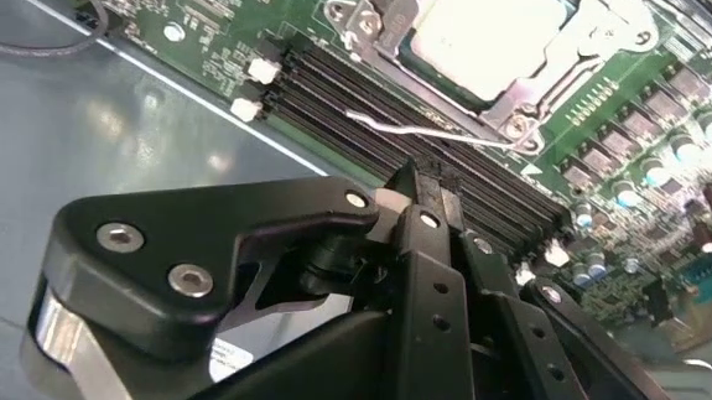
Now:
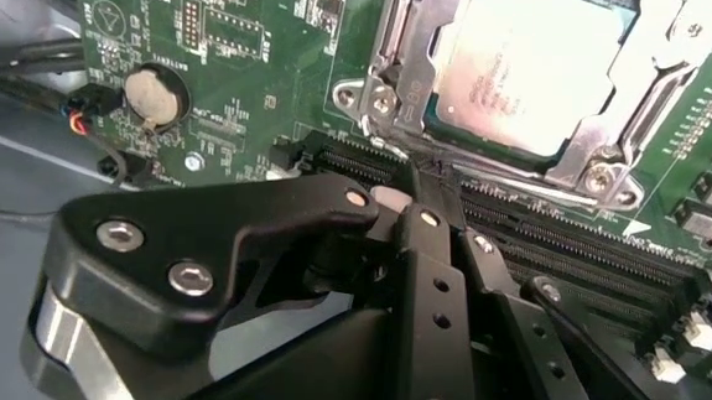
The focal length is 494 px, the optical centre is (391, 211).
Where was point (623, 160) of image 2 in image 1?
[537, 116]
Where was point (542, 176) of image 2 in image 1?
[477, 116]
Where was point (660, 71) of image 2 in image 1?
[580, 57]
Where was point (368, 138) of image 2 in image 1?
[347, 52]
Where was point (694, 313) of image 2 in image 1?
[554, 239]
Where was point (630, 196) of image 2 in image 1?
[534, 145]
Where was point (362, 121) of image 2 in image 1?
[345, 36]
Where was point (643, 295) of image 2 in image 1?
[523, 221]
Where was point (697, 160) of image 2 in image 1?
[586, 128]
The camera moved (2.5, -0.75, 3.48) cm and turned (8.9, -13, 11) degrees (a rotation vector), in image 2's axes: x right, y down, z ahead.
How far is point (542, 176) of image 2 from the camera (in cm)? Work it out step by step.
Same point in image 1: (477, 116)
Lens distortion: small
Corrected for the turn = (477, 116) rotated by (-8.9, 13, -11) degrees = (582, 164)
Parallax in x = 582 - 542 = 40 px
Pixels from centre = 582 - 391 = 191 px
Depth = (focal length × move right - pixels from centre × move ahead) / parallax = (494 × 2.5 - 191 × 3.48) / 40 = (1235 - 664.68) / 40 = 570.32 / 40 = 14.3 cm
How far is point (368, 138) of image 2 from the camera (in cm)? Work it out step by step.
Same point in image 1: (347, 52)
Lens distortion: small
Corrected for the turn = (347, 52) rotated by (-8.9, 13, -11) degrees = (437, 133)
Parallax in x = 437 - 368 = 69 px
Pixels from centre = 437 - 391 = 46 px
Depth = (focal length × move right - pixels from centre × move ahead) / parallax = (494 × 2.5 - 46 × 3.48) / 69 = (1235 - 160.08) / 69 = 1074.92 / 69 = 15.6 cm
